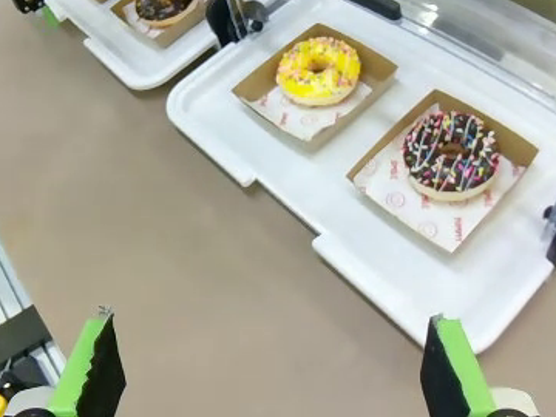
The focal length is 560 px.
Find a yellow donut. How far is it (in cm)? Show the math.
Position in the image: (320, 70)
Edges: (278, 71), (359, 71)
Apparent span = 359 - 278 = 81 px
True span ≈ 9.0 cm
Depth = focal length × true span / apparent span = 560 × 9.0 / 81 = 62.2 cm
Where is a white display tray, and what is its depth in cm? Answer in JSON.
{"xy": [481, 286], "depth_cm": 44.7}
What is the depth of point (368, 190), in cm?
52.5
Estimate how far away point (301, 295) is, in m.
0.50
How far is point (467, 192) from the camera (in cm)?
47.9
